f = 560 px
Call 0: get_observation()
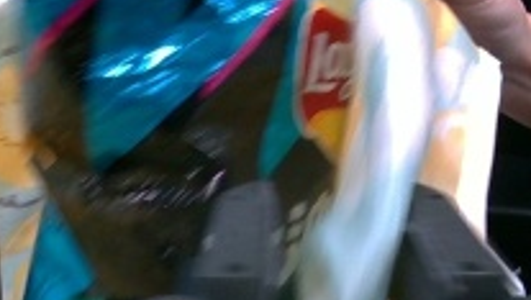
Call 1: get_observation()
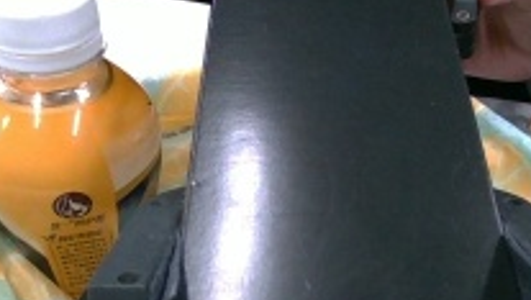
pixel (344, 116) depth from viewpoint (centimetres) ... 10
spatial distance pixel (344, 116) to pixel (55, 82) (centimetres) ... 9
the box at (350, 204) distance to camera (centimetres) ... 9
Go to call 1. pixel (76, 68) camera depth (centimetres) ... 15
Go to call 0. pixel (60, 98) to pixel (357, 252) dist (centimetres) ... 6
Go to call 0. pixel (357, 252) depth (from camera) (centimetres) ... 10
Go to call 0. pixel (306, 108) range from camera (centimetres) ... 13
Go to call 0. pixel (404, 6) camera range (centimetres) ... 12
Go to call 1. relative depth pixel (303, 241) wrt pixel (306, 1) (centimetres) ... -4
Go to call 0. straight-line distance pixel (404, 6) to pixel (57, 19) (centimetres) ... 7
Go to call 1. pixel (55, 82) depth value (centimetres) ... 15
